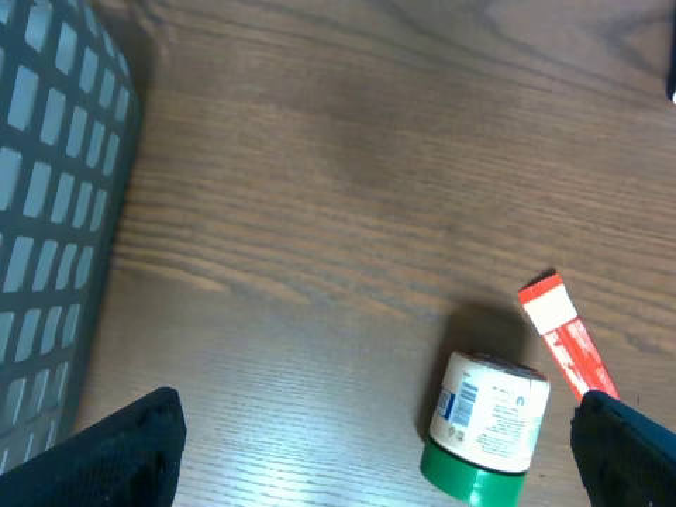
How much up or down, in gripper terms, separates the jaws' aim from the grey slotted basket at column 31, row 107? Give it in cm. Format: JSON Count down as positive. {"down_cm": -4.2}
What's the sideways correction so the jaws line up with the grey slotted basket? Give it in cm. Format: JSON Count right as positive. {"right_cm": -15.3}
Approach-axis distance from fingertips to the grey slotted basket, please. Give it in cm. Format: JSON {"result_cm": 14.0}
